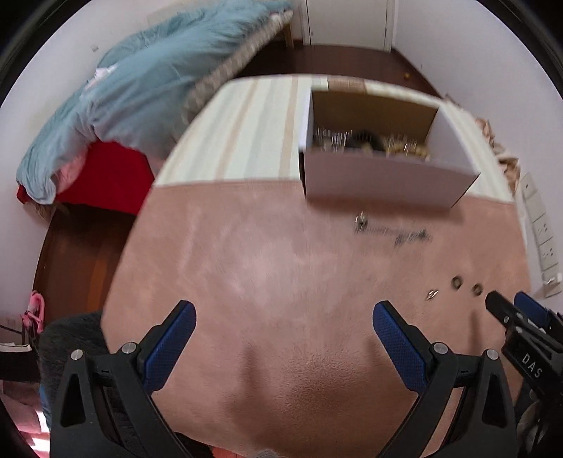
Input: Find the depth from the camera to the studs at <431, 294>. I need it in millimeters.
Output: Looks like 169 millimeters.
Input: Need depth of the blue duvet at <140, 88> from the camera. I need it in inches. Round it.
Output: Maybe 10 inches.
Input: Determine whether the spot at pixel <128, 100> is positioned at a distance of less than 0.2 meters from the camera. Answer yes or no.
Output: No.
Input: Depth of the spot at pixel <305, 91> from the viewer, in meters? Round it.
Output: The camera is 0.33 meters from the spot at pixel <305, 91>.
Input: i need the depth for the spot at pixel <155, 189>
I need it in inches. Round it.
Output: Estimated at 11 inches.
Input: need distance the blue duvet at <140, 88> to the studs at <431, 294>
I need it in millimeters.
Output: Somewhere around 526 millimeters.
